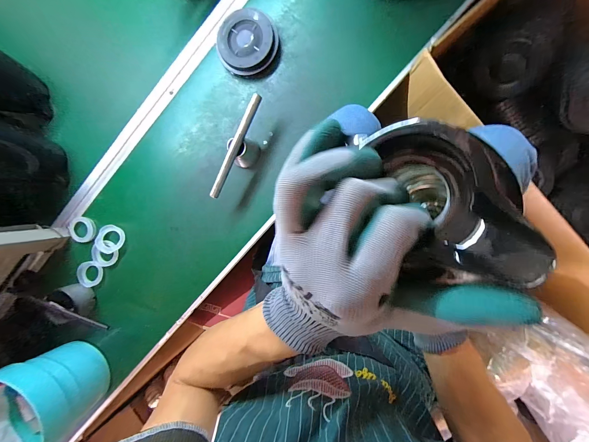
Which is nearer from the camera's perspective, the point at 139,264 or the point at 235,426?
the point at 235,426

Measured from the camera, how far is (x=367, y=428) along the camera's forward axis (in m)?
0.242

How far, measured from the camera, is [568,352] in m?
0.440

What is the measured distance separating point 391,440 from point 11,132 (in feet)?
2.837

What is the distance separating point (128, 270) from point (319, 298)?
640 mm

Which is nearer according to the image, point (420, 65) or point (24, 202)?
point (420, 65)

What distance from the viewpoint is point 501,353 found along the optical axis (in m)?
0.478

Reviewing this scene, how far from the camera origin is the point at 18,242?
1.833 feet

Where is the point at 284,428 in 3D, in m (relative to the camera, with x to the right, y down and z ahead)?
(-0.009, 0.176, 0.224)

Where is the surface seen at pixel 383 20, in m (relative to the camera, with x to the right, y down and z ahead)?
(0.171, -0.385, 0.506)

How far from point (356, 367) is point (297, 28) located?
1.949 ft

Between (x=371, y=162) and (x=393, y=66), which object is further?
(x=393, y=66)

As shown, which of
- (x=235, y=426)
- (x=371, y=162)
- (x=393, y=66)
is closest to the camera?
(x=371, y=162)

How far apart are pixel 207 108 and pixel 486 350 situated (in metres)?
0.732

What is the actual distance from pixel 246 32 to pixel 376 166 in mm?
508

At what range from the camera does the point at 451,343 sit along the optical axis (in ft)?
0.986

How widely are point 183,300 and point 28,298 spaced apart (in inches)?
14.75

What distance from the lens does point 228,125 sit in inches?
21.41

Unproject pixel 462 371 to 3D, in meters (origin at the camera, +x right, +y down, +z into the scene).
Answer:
(0.190, 0.171, 0.298)

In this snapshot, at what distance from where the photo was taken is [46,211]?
65.2 centimetres

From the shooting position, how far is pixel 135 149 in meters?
0.567

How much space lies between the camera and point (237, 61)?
50.5cm

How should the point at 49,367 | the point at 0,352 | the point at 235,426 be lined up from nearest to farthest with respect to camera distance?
the point at 235,426, the point at 49,367, the point at 0,352
